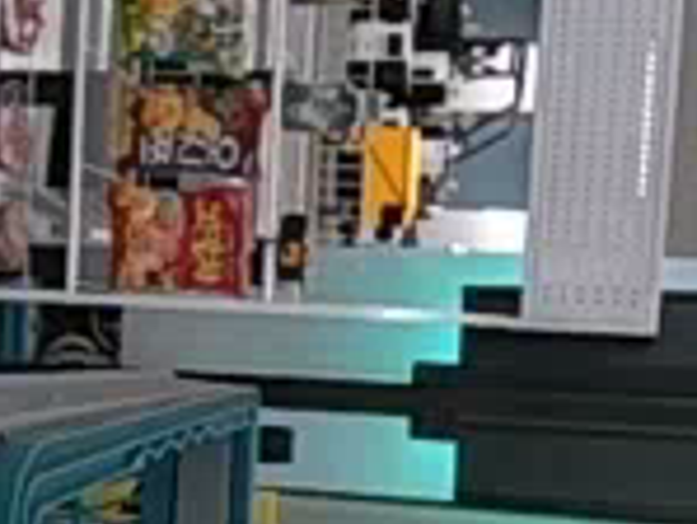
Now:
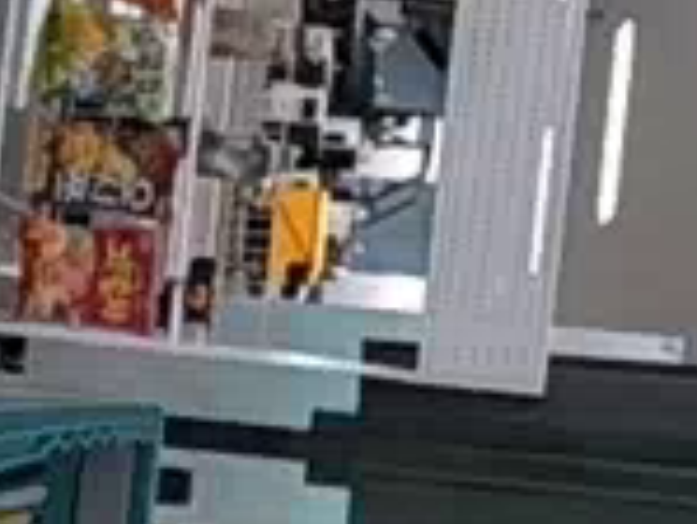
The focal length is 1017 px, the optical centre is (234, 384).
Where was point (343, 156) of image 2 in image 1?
[433, 91]
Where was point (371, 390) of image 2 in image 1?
[474, 339]
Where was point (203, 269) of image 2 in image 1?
[294, 225]
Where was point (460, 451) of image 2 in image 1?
[571, 399]
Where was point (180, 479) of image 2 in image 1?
[282, 438]
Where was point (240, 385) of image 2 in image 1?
[338, 342]
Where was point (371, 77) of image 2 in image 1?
[458, 6]
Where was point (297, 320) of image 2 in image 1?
[393, 269]
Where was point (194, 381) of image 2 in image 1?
[291, 341]
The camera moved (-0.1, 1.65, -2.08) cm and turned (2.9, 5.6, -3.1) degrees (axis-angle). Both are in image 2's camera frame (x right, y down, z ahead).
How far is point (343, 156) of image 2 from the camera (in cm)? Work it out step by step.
Same point in image 1: (433, 91)
Lens distortion: small
With the camera's turn undone = (433, 91) rotated by (-2.9, -5.6, 3.1) degrees = (343, 158)
Disparity in y = 158 - 156 = 2 px, too small to triangulate
Estimated depth ≈ 548.2 cm
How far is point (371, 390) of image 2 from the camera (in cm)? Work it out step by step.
Same point in image 1: (474, 339)
Lens distortion: small
With the camera's turn undone = (474, 339) rotated by (-2.9, -5.6, 3.1) degrees = (372, 401)
Disparity in y = 401 - 390 = 11 px
Pixels from centre = 401 - 384 = 17 px
Depth = (focal length × move down - pixels from centre × move ahead) / disparity = (1017 × 1.65 - 17 × (-2.08)) / 11 = (1678.05 - (-35.36)) / 11 = 1713.41 / 11 = 155.8 cm
